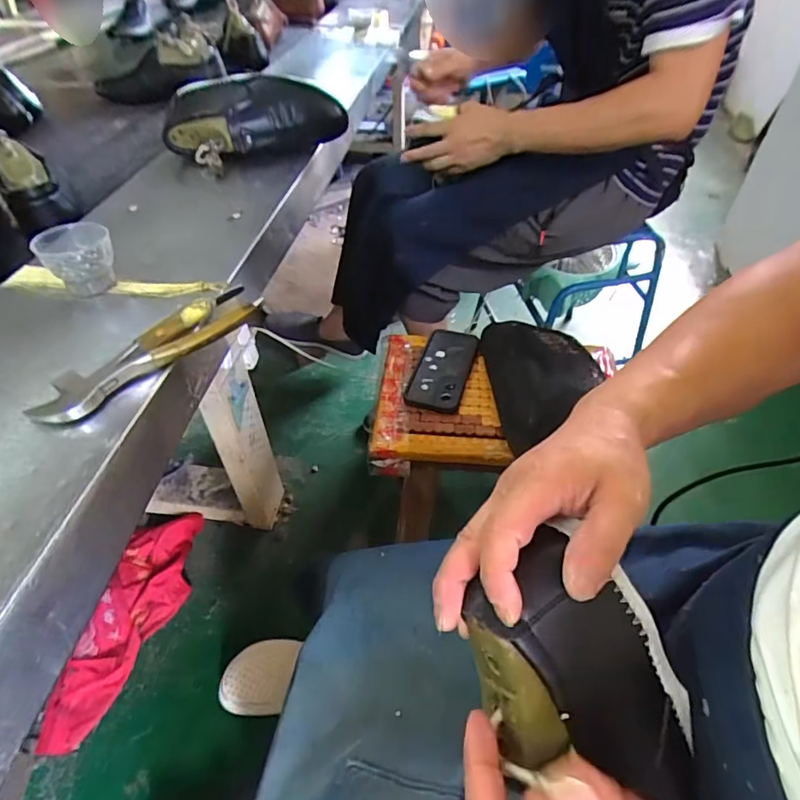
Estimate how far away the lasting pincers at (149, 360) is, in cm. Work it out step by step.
Edge pixels: (45, 424), (260, 298)
Real size: about 20.6 cm
Apparent size = sqrt((260 - 45)^2 + (424 - 298)^2) = 249 px
Focal length: about 510 px
Distance from the camera = focal length * real size / apparent size = 510 * 20.6 / 249 = 42.2 cm
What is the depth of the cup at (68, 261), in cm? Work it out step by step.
Edge pixels: (30, 248), (113, 248)
Real size: about 8.0 cm
Apparent size = 113 - 30 = 83 px
Distance from the camera = focal length * real size / apparent size = 510 * 8.0 / 83 = 49.2 cm
